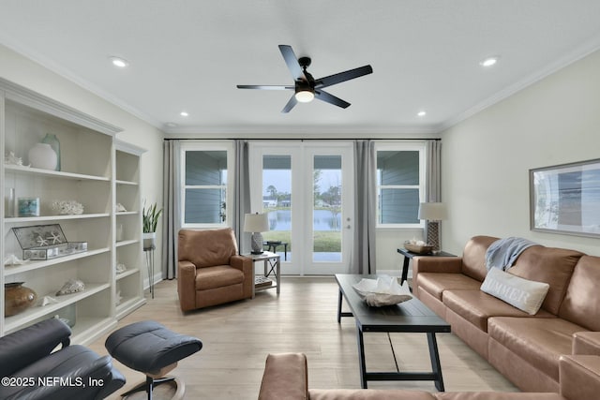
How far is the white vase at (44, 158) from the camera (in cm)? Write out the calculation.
Endpoints: (27, 157), (58, 157)
Real size ~ 25.9 cm
Apparent size = 58 - 27 = 31 px
Focal length ~ 260 px
Depth = focal length * real size / apparent size = 260 * 25.9 / 31 = 217.2 cm
